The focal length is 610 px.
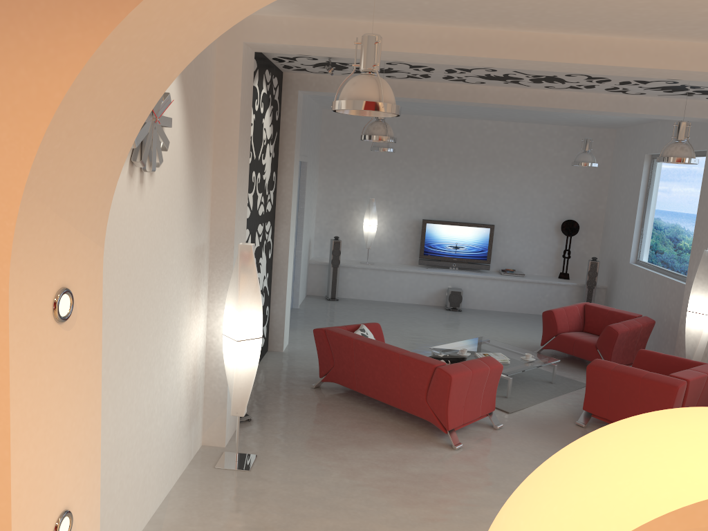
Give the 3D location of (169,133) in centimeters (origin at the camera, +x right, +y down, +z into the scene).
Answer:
(-116, -83, 387)

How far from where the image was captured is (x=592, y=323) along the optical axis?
8.68 m

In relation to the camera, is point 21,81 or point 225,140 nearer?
point 21,81

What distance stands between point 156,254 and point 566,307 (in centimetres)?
651

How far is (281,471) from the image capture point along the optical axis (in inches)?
191

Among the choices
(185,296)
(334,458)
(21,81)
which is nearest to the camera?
(21,81)

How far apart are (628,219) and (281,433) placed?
7.64 metres

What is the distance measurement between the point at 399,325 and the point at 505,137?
434cm

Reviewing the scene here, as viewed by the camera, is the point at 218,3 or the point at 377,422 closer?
the point at 218,3

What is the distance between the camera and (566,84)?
678cm

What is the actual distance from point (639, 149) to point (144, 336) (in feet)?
30.2

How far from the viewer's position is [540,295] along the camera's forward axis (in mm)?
11349

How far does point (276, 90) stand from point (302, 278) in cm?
429

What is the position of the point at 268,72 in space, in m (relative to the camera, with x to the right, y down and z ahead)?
(-0.92, -2.08, 6.61)

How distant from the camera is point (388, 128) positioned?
6200 mm

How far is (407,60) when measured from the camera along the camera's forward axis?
4.95 meters

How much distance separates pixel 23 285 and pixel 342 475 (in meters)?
3.75

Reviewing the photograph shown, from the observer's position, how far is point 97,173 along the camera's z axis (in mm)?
1802

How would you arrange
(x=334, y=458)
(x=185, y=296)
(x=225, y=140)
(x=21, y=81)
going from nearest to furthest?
(x=21, y=81)
(x=185, y=296)
(x=225, y=140)
(x=334, y=458)

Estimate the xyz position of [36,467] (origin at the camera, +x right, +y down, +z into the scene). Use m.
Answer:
(-0.88, 0.56, 1.70)

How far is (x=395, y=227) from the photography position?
11.9 m

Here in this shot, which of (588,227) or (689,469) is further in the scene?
(588,227)

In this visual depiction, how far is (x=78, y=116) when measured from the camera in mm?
1543
